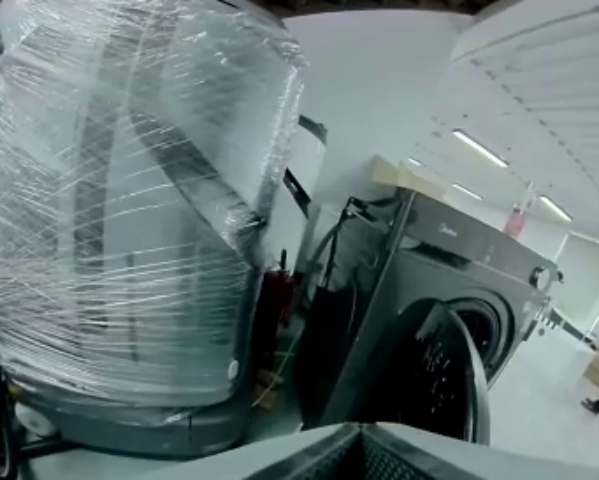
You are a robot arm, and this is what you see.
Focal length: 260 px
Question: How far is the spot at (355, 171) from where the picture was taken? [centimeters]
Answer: 188.4

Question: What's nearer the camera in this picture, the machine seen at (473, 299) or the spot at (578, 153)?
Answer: machine seen at (473, 299)

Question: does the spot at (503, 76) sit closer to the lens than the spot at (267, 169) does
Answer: Nope.

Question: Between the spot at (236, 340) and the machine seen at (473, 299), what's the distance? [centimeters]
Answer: 58.9

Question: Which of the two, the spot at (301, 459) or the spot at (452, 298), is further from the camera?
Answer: spot at (452, 298)

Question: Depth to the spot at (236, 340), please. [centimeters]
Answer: 58.0

